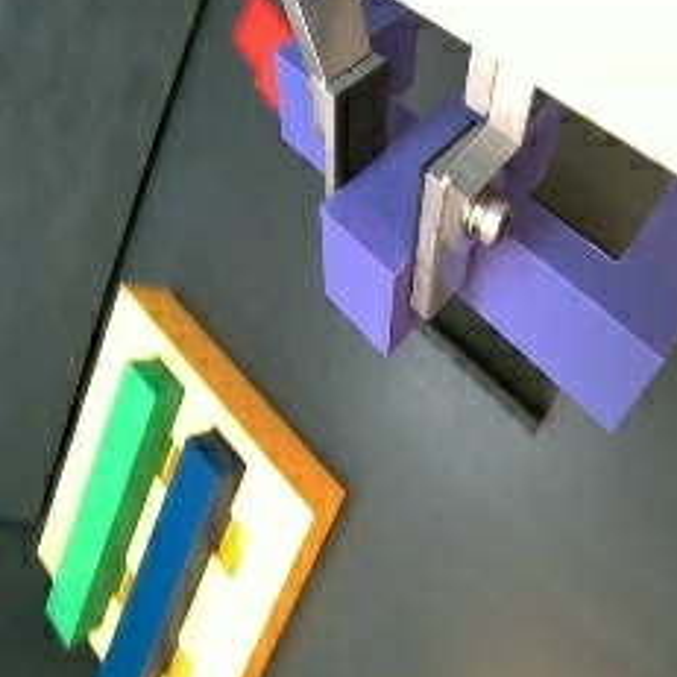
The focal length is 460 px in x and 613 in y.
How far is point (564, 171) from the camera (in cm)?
29.9
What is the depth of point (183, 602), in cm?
35.4
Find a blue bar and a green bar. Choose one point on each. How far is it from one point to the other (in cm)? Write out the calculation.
Blue bar: pixel (171, 575), depth ≈ 33.9 cm
Green bar: pixel (118, 493), depth ≈ 36.1 cm
Offset across the image ≈ 6.5 cm
Depth offset = 36.1 - 33.9 = 2.2 cm
Straight-line distance = √(offset across the image² + depth offset²) = √(6.5² + 2.2²) = 6.9 cm
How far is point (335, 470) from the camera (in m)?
0.372
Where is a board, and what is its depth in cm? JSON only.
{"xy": [276, 534], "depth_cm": 33.1}
